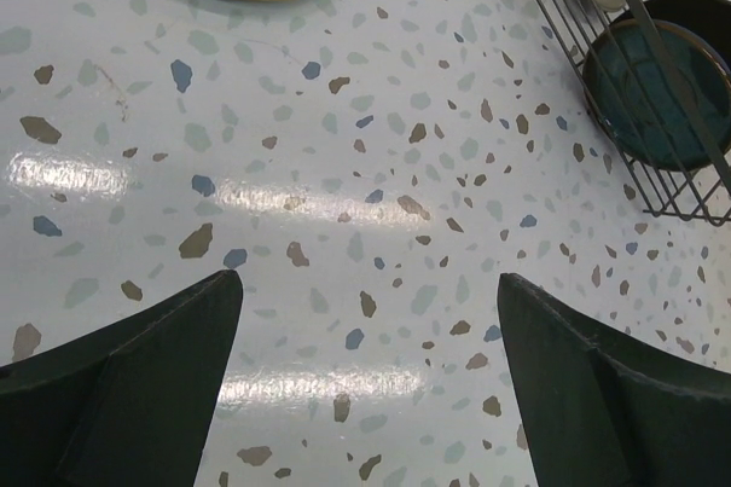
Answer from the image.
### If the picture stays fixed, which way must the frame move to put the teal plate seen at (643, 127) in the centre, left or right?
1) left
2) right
2)

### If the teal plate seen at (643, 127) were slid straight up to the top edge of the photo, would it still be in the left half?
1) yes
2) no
2)

